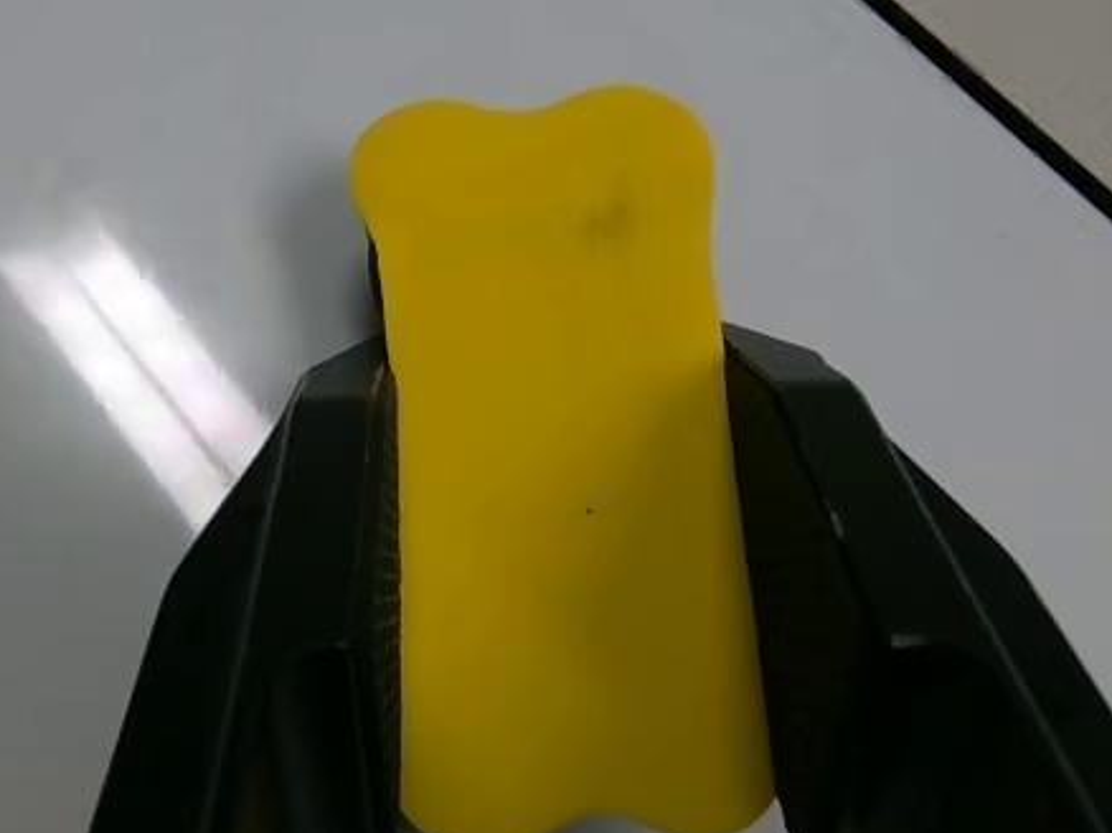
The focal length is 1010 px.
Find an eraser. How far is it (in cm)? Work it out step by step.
Pixel: (562, 455)
Edge pixels: (530, 109), (588, 815)
Size in the image = √((588 − 530)² + (815 − 109)²) = 708 px
Actual size ≈ 6.1 cm
Distance from the camera = focal length × actual size / size in the image = 1010 × 6.1 / 708 = 8.7 cm
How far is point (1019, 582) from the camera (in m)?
0.066
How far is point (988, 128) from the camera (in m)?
0.127
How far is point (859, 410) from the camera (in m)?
0.076
